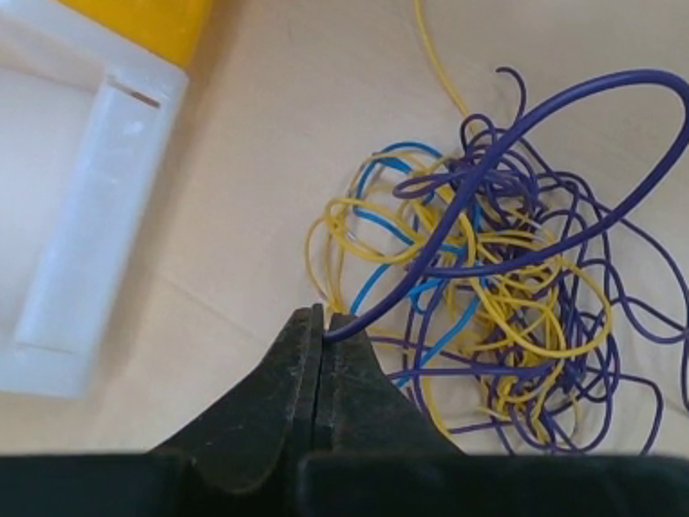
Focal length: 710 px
Say the depth of the surface at (449, 302). The depth is 0.26 m.
Does the surface at (320, 100) lie farther from the camera than the surface at (105, 71)? (Y/N) Y
Quick one: depth of the surface at (644, 208)? The depth is 0.27 m.
How far is the surface at (471, 134) located from the surface at (469, 422)? Straight line: 0.11 m.
i need the depth for the surface at (469, 422) Estimated at 0.27 m.
The surface at (320, 100) is how far from the surface at (644, 208)? It comes to 0.13 m.
From the camera, how far is the surface at (471, 134)? Close to 0.28 m.
Depth of the surface at (666, 308) from the viewer? 0.27 m or so.
